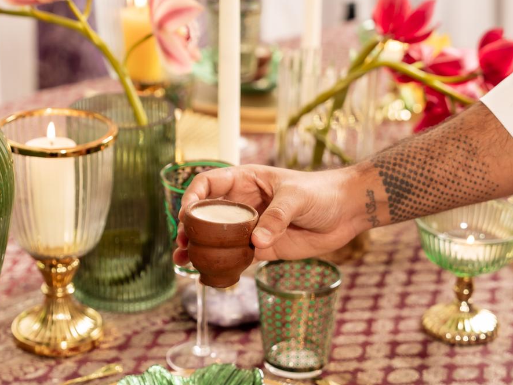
the gold candlestick holder at (58, 217) range from camera = 5ft
depth of the green ribbed glass vase at (131, 211) = 5ft
the point at (104, 351) distance from viewpoint = 5ft
the point at (316, 131) camera depth = 6ft
the point at (512, 116) distance to camera = 5ft
the point at (138, 323) observed depth = 5ft
